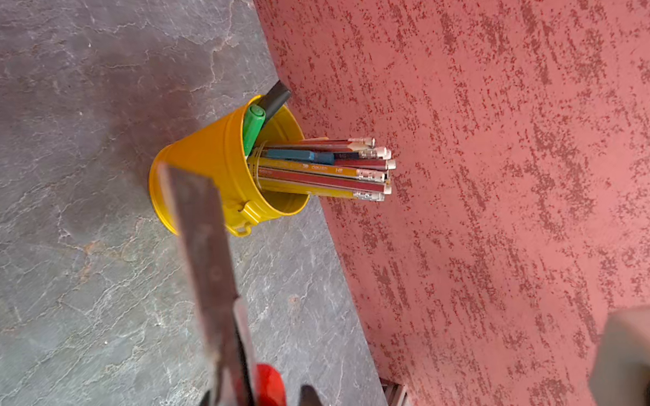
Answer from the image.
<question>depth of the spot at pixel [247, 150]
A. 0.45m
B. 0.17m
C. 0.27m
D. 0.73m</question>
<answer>C.</answer>
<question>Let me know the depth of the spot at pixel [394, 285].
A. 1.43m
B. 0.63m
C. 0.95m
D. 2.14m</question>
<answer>B.</answer>
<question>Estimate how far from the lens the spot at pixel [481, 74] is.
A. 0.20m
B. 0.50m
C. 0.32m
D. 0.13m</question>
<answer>B.</answer>
